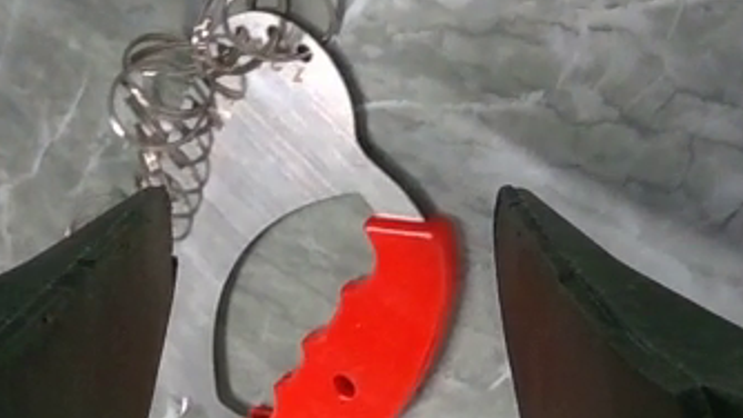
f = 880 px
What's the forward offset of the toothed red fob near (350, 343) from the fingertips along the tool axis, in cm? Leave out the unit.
0.8
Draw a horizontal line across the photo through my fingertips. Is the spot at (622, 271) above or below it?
below
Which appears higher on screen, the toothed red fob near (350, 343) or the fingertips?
the fingertips
